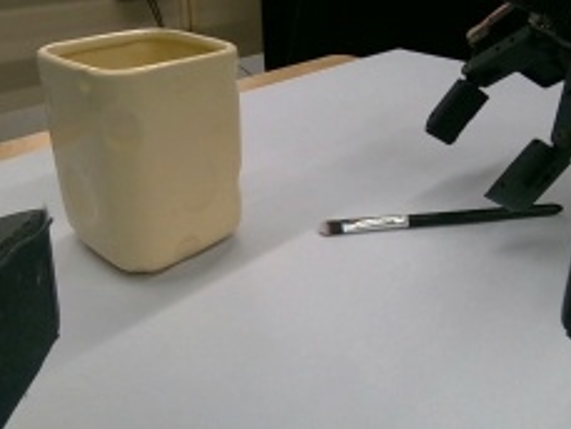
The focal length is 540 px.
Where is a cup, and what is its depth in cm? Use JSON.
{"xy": [143, 148], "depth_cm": 25.0}
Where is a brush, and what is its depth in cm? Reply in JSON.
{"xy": [442, 220], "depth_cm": 33.1}
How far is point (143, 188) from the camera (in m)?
0.260
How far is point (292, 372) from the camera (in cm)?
22.6
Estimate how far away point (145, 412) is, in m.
0.209
